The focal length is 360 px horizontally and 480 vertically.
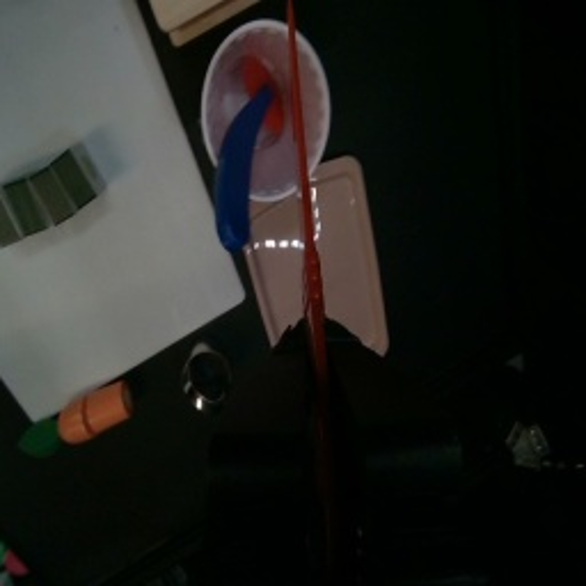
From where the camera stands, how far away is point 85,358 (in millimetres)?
413

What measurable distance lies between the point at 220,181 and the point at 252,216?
142 millimetres

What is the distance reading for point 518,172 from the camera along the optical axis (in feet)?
1.50

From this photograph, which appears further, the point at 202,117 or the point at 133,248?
the point at 133,248

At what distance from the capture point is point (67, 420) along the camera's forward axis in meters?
0.40

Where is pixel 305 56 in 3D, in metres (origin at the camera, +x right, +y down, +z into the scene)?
(0.008, -0.134, 0.269)

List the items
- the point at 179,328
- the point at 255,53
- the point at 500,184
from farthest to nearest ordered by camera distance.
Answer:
1. the point at 500,184
2. the point at 179,328
3. the point at 255,53

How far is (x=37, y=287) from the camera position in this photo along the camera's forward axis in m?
0.38

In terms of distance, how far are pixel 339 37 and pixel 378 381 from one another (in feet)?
1.15

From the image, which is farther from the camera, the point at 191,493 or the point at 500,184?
the point at 191,493

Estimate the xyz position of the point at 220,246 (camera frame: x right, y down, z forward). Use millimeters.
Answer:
(-85, -41, 408)

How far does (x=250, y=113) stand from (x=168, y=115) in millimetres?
105

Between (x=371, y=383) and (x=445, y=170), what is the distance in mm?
409

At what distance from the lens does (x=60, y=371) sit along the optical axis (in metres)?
0.41

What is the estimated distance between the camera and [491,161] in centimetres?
45.0

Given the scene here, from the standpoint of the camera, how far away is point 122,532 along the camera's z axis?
19.79 inches

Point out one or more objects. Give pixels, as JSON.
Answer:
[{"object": "red knife", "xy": [312, 344]}, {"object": "pink tray", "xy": [326, 280]}]

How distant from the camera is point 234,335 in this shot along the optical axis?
17.59 inches
